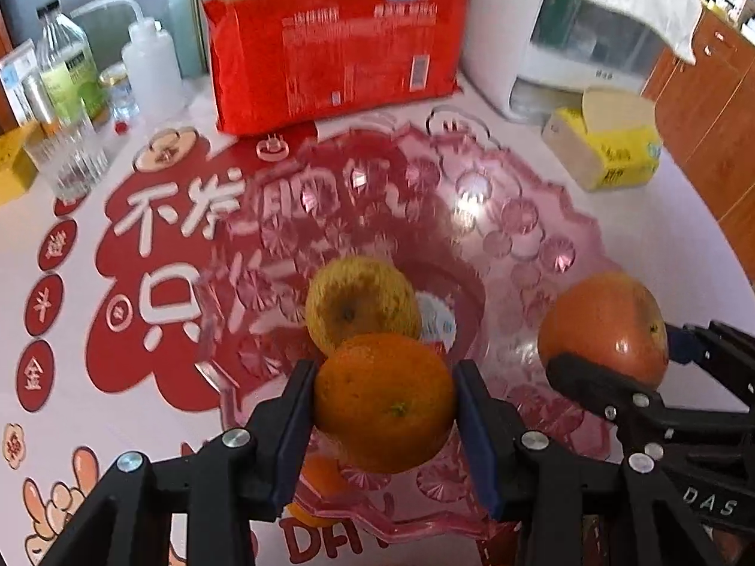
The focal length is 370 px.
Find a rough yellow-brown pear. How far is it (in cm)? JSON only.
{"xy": [362, 305], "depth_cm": 20.2}
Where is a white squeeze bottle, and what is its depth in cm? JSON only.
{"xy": [152, 60], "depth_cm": 29.3}
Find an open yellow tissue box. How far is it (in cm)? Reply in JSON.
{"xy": [607, 150], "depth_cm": 33.4}
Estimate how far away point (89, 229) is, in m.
0.28
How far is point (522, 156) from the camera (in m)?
0.38
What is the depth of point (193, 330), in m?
0.24
